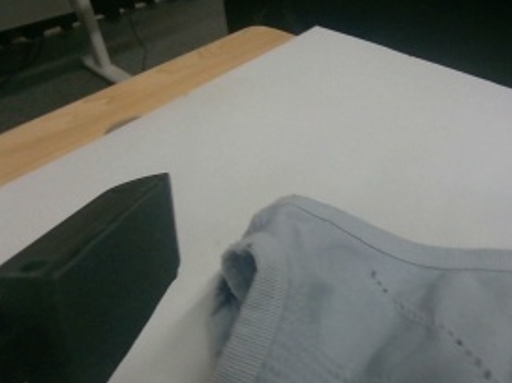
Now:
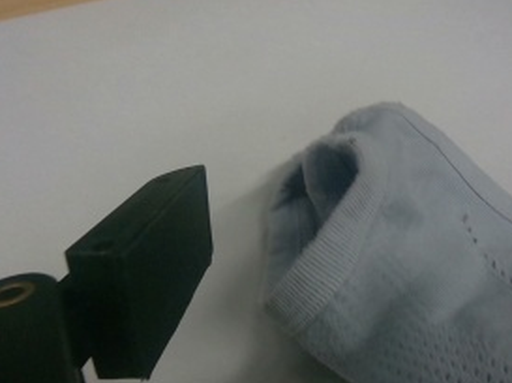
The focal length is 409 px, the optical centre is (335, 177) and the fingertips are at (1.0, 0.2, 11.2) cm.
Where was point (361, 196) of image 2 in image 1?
[263, 290]
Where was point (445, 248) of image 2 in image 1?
[357, 306]
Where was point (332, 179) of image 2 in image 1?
[244, 279]
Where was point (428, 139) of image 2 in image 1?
[322, 219]
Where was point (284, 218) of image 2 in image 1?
[225, 318]
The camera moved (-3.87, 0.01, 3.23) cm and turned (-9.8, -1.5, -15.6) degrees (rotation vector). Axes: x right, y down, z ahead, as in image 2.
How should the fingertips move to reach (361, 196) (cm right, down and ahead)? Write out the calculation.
Same point in image 1: (263, 290)
Lens distortion: small
Corrected for the turn = (263, 290) rotated by (9.8, 1.5, 15.6) degrees = (258, 197)
Disparity in x = 258 - 361 = -103 px
Pixels from centre = 258 - 335 = -77 px
Depth = (focal length * move right - pixels from centre * move ahead) / disparity = (409 * (-3.87) - (-77) * 3.23) / (-103) = (-1582.83 - (-248.71)) / (-103) = -1334.12 / (-103) = 13.0 cm
Right of the camera = (x - centre x) * depth / focal length = (361 - 335) * 13.0 / 409 = 0.8 cm
Down from the camera = (y - centre y) * depth / focal length = (196 - 177) * 13.0 / 409 = 0.6 cm
From the fingertips = (right, down, depth) - fingertips = (0.8, 0.6, 13.0) - (1.0, 0.2, 11.2) = (-0.2, 0.4, 1.8) cm
Would closing now pinch that exact spot? no
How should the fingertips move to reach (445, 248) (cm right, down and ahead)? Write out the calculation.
Same point in image 1: (357, 306)
Lens distortion: small
Corrected for the turn = (357, 306) rotated by (9.8, 1.5, 15.6) degrees = (342, 236)
Disparity in x = 342 - 445 = -103 px
Pixels from centre = 342 - 335 = 7 px
Depth = (focal length * move right - pixels from centre * move ahead) / disparity = (409 * (-3.87) - 7 * 3.23) / (-103) = (-1582.83 - 22.61) / (-103) = -1605.44 / (-103) = 15.6 cm
Right of the camera = (x - centre x) * depth / focal length = (445 - 335) * 15.6 / 409 = 4.2 cm
Down from the camera = (y - centre y) * depth / focal length = (248 - 177) * 15.6 / 409 = 2.7 cm
From the fingertips = (right, down, depth) - fingertips = (4.2, 2.7, 15.6) - (1.0, 0.2, 11.2) = (3.2, 2.5, 4.4) cm
Would closing now pinch that exact spot? no
